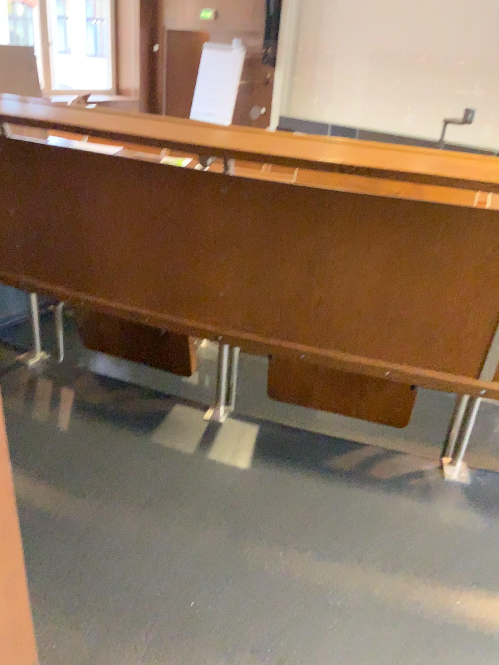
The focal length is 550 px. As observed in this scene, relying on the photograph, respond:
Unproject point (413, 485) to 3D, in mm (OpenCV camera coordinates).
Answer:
(421, 410, 1418)

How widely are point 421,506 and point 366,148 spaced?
0.86 meters

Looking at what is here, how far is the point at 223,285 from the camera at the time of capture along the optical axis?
137 cm

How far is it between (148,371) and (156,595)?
3.63ft

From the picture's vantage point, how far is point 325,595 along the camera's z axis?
1.07 meters

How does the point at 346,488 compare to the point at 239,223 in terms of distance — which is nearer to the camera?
the point at 239,223

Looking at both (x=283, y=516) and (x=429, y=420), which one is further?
(x=429, y=420)

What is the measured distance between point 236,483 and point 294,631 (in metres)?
0.41

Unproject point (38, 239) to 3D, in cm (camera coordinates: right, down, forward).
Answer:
(-57, -24, 152)

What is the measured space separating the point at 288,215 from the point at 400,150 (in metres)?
0.28

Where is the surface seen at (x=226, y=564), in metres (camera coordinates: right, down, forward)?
(-0.05, 0.48, 1.12)

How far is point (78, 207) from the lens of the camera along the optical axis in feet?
4.65

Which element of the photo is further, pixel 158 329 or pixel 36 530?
pixel 158 329

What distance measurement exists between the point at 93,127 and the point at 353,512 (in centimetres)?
108

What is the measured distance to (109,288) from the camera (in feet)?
4.93

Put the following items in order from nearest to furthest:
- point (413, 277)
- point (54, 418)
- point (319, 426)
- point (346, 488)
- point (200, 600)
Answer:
point (200, 600)
point (413, 277)
point (346, 488)
point (54, 418)
point (319, 426)

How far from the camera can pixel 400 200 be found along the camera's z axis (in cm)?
115

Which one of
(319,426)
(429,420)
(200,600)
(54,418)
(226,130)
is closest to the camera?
(200,600)

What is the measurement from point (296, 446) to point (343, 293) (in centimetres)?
49

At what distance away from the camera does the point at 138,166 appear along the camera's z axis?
4.20 ft

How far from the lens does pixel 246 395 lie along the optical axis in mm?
2229

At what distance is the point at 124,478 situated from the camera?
4.44 feet

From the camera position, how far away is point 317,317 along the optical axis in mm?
1337
